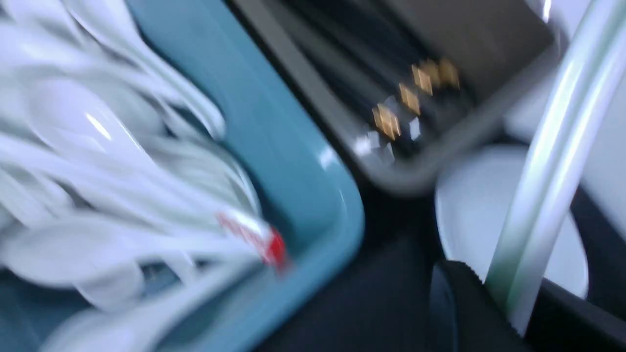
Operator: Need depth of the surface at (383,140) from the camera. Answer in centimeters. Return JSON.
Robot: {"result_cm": 36.5}
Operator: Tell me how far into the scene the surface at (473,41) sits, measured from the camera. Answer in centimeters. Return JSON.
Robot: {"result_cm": 39.6}
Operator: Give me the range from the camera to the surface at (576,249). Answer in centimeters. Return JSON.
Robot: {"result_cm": 38.2}
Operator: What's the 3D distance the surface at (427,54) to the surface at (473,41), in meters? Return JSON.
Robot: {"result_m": 0.041}
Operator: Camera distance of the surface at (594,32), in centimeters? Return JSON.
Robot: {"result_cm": 7.8}
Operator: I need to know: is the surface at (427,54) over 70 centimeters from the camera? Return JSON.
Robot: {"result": false}
